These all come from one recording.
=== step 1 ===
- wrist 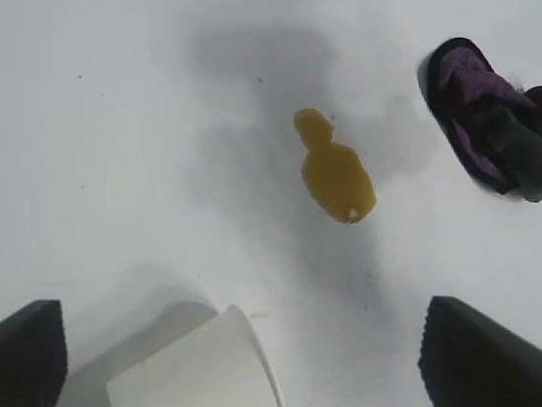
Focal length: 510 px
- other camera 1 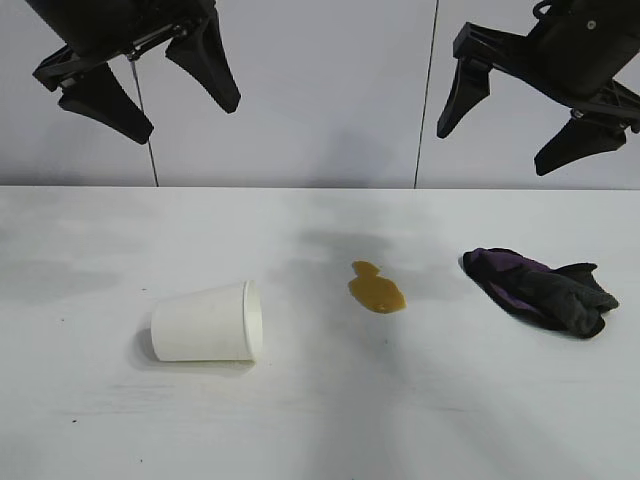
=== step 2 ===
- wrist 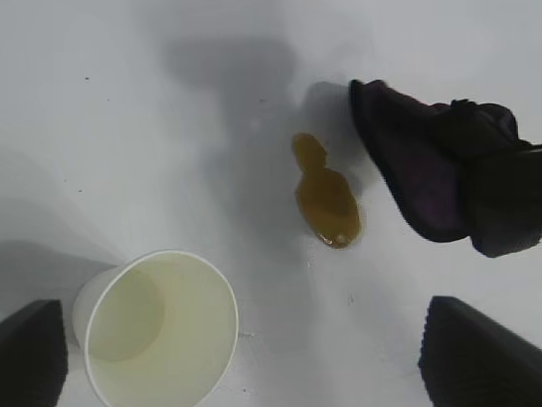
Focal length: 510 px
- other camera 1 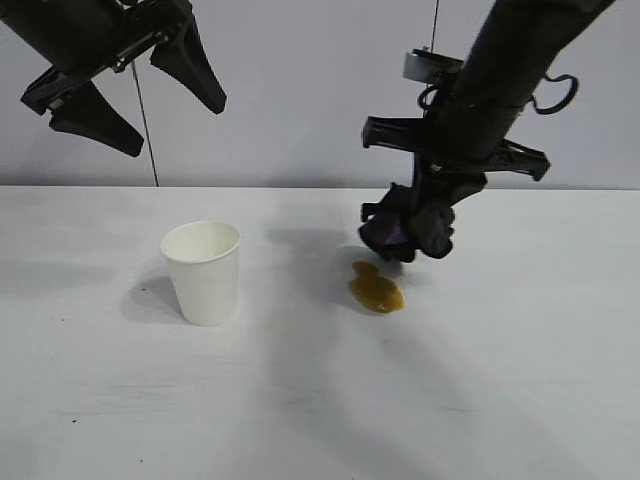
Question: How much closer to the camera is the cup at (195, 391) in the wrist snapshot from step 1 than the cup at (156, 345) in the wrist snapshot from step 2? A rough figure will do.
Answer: 54 millimeters

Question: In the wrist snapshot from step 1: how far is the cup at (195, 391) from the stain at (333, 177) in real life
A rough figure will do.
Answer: 182 millimeters

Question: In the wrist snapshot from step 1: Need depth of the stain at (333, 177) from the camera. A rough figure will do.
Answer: 363 millimeters

